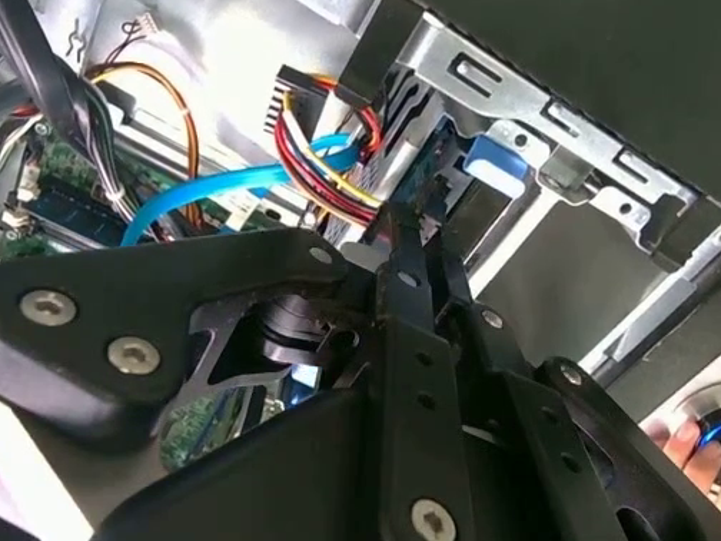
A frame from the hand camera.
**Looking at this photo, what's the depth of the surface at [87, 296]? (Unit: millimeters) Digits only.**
75

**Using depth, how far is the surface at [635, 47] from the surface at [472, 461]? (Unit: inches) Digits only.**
3.6

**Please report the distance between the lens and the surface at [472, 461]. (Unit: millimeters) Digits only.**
85

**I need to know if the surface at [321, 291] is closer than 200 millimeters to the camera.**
yes

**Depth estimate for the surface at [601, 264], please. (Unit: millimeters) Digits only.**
212

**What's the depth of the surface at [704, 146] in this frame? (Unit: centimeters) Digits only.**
12.7

